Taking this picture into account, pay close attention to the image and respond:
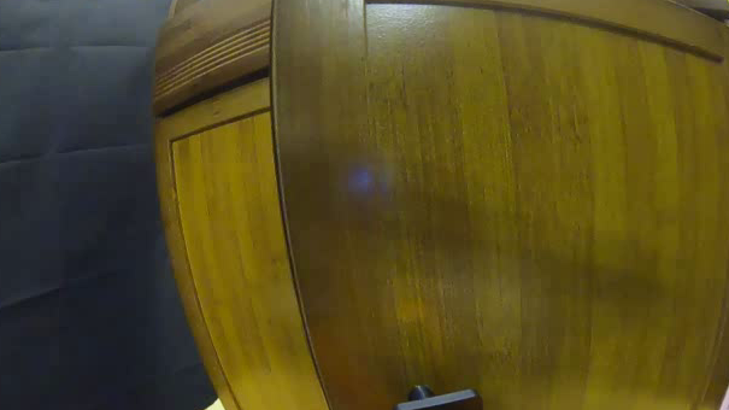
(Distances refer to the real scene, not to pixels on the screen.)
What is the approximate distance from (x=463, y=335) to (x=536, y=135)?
0.343ft

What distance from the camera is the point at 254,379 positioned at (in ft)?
1.309

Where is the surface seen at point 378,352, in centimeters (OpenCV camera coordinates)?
(0.4, 7.1, 15.4)

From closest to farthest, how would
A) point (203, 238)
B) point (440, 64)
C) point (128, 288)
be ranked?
point (440, 64), point (203, 238), point (128, 288)

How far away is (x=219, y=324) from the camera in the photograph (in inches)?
16.22

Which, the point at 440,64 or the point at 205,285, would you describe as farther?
the point at 205,285

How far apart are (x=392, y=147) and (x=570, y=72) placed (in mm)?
89

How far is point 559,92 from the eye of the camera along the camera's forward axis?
146 mm

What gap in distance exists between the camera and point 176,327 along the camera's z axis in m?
1.046

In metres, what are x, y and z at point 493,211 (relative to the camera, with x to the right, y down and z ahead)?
(0.052, 0.002, 0.152)

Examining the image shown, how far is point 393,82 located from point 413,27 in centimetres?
3.0

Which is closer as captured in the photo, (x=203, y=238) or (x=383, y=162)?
(x=383, y=162)

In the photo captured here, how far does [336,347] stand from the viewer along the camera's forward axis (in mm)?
152

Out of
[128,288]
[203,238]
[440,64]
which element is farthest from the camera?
[128,288]

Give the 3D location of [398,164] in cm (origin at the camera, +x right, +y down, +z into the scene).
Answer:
(1.3, -1.8, 14.9)

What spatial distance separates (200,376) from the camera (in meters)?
1.043

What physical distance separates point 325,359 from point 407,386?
0.040 metres

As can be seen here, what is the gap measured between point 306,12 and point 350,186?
85mm

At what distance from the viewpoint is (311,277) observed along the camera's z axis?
152 mm

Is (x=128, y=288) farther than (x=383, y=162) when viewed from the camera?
Yes

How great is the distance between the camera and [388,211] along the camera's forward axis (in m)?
0.151

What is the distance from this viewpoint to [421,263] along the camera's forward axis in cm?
15.3

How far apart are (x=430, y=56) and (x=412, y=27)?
1.7cm
